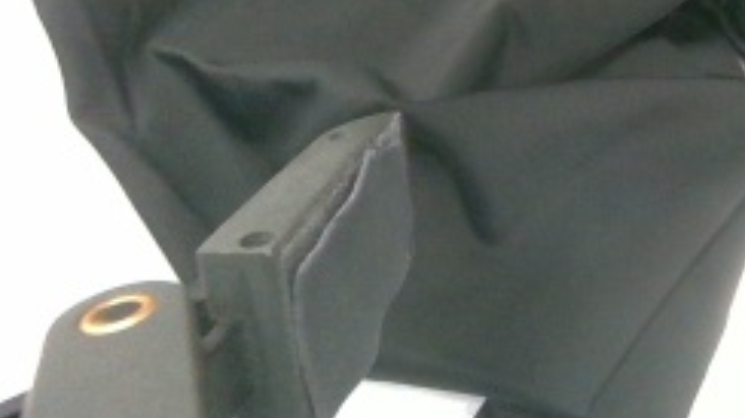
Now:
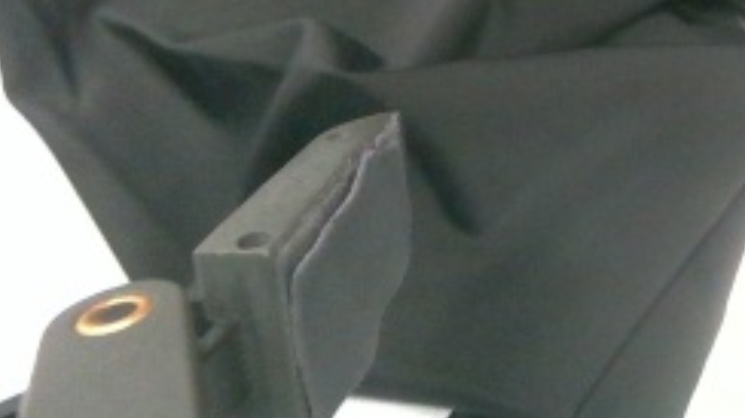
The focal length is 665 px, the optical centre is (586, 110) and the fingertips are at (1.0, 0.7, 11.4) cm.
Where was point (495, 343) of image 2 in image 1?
[516, 342]
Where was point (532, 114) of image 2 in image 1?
[545, 138]
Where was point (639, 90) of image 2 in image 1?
[641, 115]
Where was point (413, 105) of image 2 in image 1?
[439, 129]
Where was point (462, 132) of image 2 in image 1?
[483, 152]
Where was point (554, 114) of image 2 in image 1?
[564, 137]
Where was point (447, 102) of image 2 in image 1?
[469, 126]
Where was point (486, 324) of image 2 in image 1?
[508, 326]
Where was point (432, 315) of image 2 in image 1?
[456, 314]
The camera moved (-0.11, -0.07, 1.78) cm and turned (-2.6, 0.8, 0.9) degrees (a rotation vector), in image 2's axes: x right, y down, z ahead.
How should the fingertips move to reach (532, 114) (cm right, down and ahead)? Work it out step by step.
In image 1: (545, 138)
Lens distortion: small
Without the rotation = (545, 138) rotated by (2.6, -0.8, -0.9) degrees = (536, 109)
Shift in y = 109 - 114 = -5 px, too small to triangulate
Depth by eye: about 17.7 cm
Right of the camera = (x - centre x) * depth / focal length = (532 - 586) * 17.7 / 665 = -1.4 cm
Down from the camera = (y - centre y) * depth / focal length = (114 - 110) * 17.7 / 665 = 0.1 cm
From the fingertips = (right, down, depth) - fingertips = (-1.4, 0.1, 17.7) - (1.0, 0.7, 11.4) = (-2.4, -0.6, 6.3) cm
If I closed now, would that point be between the fingertips? no
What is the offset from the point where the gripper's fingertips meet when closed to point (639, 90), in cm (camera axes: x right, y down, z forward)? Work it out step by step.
In image 1: (641, 115)
Lens distortion: small
Without the rotation = (641, 115) rotated by (2.6, -0.8, -0.9) degrees = (632, 84)
Shift in x = 632 - 639 = -7 px, too small to triangulate
Depth by eye: about 18.8 cm
Right of the camera = (x - centre x) * depth / focal length = (639 - 586) * 18.8 / 665 = 1.5 cm
Down from the camera = (y - centre y) * depth / focal length = (90 - 110) * 18.8 / 665 = -0.6 cm
From the fingertips = (right, down, depth) - fingertips = (1.5, -0.6, 18.8) - (1.0, 0.7, 11.4) = (0.5, -1.3, 7.4) cm
If I closed now, would that point be between the fingertips? no
